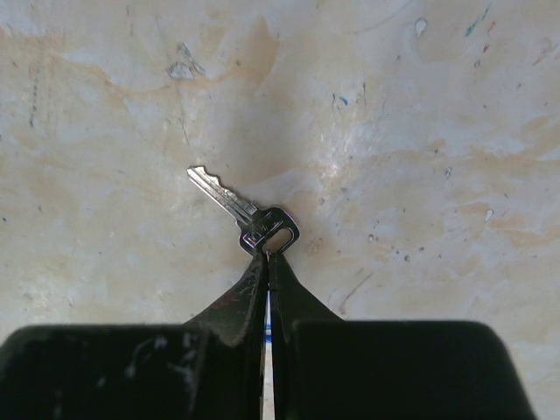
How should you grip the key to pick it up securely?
By the flat sides of its head
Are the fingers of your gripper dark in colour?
Yes, your gripper's fingers are dark.
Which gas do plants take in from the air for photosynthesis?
Carbon dioxide
Identify the one closer to the camera: the surface at (45, 219) or the surface at (18, 39).
The surface at (18, 39)
Give me the depth of the surface at (227, 54).
0.118 meters
Give me the range from the camera to the loose silver key located at (232, 199).
0.142 meters
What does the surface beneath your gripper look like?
Pale, shiny and marbled, with stains and scuffs
